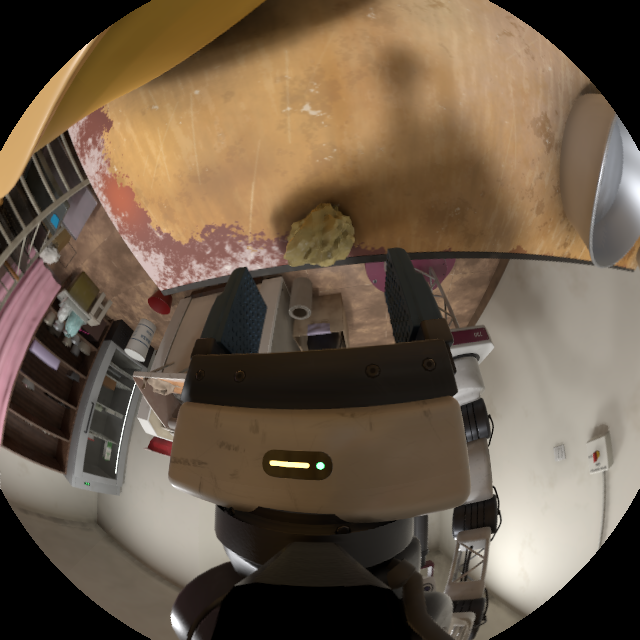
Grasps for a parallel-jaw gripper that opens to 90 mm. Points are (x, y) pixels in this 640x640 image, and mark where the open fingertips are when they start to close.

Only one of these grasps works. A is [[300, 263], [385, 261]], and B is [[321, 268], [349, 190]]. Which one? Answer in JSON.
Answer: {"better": "B", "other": "slips"}

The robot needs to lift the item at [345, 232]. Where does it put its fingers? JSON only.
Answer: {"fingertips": [[272, 231], [367, 233]]}

